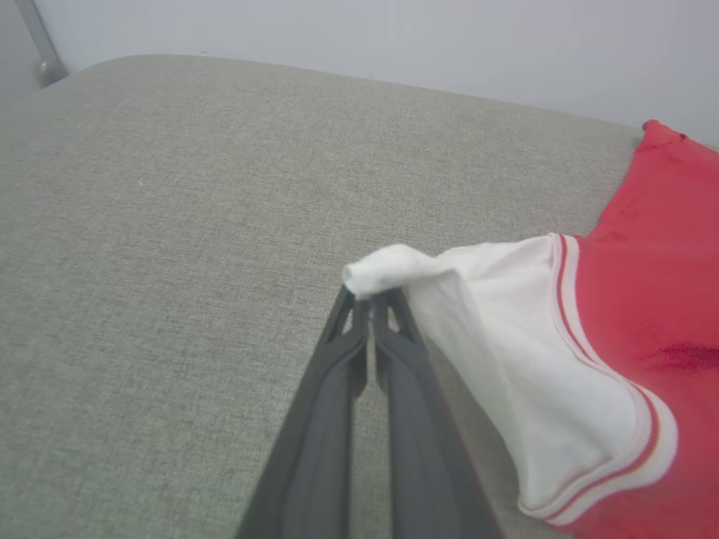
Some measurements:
Input: Estimate how far from the lens the surface at (207, 353) is.
Output: 169 mm
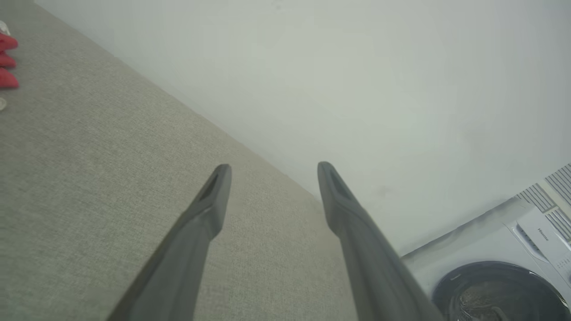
Input: Estimate how far from the lens the surface at (469, 237) is.
Output: 997 mm
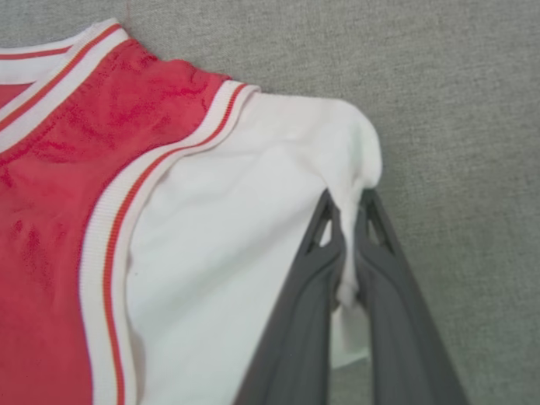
Input: Estimate how far from the lens the surface at (83, 354) is.
Output: 159 mm
